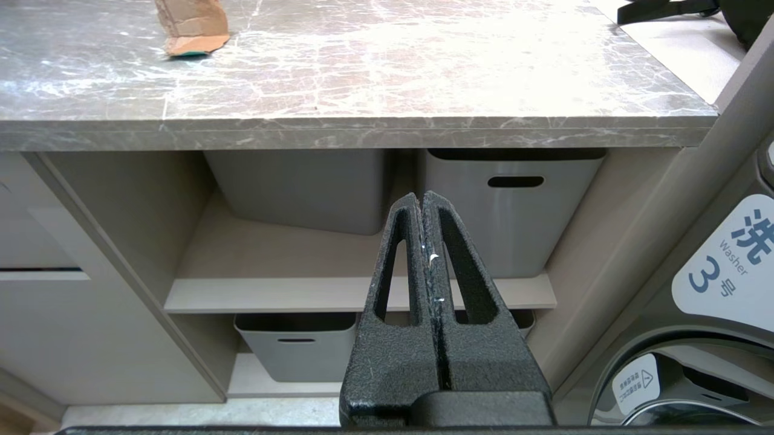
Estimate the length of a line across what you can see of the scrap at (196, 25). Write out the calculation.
True size ≈ 8.2 cm
Opposite edges: (163, 28), (227, 23)
Size in the image = √((227 − 163)² + (28 − 23)²) = 64 px
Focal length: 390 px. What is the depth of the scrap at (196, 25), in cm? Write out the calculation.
Depth = focal length × true size ÷ size in the image = 390 × 8.2 ÷ 64 = 50.0 cm
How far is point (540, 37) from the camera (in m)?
0.510
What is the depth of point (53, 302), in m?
0.645
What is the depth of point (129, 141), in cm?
38.6
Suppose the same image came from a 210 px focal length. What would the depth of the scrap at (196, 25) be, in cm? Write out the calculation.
Depth = focal length × true size ÷ size in the image = 210 × 8.2 ÷ 64 = 26.9 cm
